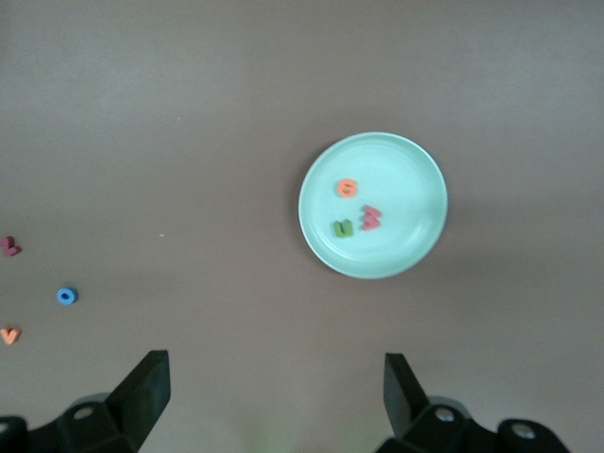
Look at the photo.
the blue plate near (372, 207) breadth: 19.9 centimeters
